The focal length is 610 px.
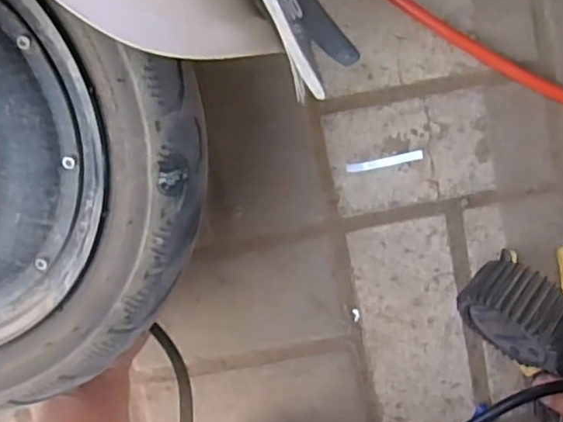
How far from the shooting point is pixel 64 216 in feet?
1.25

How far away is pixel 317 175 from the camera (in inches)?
20.23

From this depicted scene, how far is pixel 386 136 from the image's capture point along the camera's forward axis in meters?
0.51

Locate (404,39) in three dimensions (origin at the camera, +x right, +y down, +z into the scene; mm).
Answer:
(104, -140, 508)

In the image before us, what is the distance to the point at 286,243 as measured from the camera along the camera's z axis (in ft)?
1.68

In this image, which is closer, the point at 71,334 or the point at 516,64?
the point at 71,334

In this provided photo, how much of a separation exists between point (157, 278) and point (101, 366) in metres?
0.07

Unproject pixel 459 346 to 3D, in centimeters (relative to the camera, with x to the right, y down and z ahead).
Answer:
(15.5, 11.8, 50.4)

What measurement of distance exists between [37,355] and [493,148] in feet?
1.23

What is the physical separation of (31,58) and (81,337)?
0.16 m

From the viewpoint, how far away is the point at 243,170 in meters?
0.52

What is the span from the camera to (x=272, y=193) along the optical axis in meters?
0.52

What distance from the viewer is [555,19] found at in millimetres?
493

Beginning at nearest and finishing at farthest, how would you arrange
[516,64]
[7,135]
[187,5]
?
1. [187,5]
2. [7,135]
3. [516,64]

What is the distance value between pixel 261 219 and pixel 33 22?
229 millimetres

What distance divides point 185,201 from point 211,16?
0.11m

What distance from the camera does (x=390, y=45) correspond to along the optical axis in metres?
0.51

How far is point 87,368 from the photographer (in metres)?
0.39

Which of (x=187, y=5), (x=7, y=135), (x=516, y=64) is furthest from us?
(x=516, y=64)

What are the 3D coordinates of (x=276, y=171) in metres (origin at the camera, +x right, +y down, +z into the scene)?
(-0.001, -0.031, 0.517)

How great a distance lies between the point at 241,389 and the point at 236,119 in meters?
0.23
